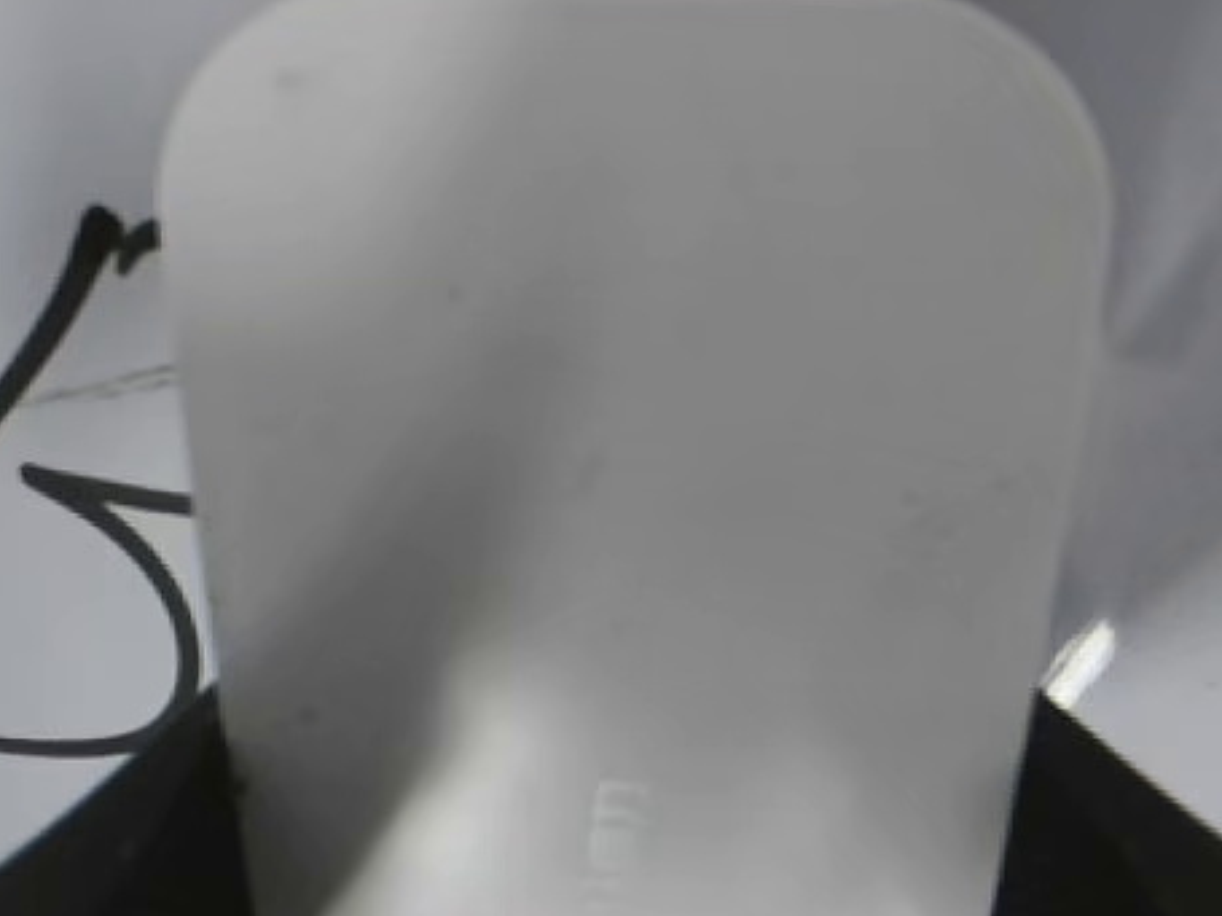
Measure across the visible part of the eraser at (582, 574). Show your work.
True span ≈ 6.4 cm
Opposite edges: (205, 574), (1054, 574)
Span in pixels = 1054 - 205 = 849 px
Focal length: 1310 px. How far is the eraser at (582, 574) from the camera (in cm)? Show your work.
Depth = focal length × true span / span in pixels = 1310 × 6.4 / 849 = 9.9 cm
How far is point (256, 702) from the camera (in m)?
0.10
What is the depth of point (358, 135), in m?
0.09
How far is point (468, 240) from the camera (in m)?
0.09
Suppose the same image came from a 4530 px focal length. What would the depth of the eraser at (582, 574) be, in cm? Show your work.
Depth = focal length × true span / span in pixels = 4530 × 6.4 / 849 = 34.1 cm
